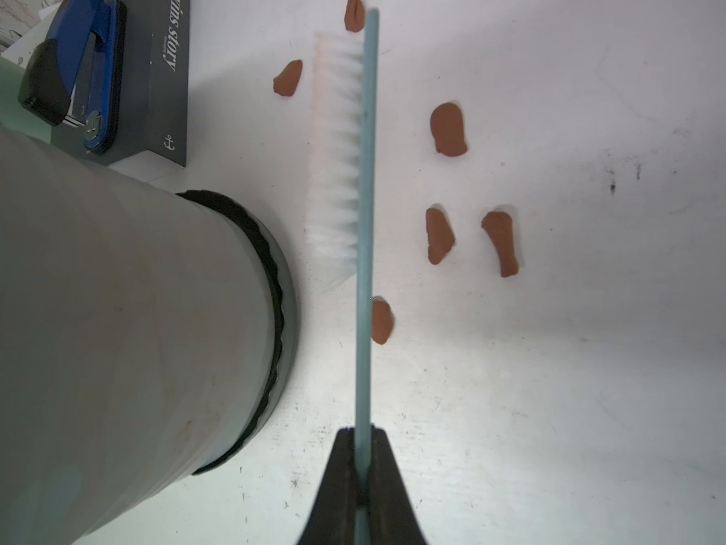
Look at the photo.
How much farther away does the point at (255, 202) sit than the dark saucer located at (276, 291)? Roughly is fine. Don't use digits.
four centimetres
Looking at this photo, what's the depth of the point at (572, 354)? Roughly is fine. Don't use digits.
eighteen centimetres
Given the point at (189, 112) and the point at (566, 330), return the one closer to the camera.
the point at (566, 330)
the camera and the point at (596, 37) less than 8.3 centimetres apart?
no
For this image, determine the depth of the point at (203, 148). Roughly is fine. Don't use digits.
thirty centimetres
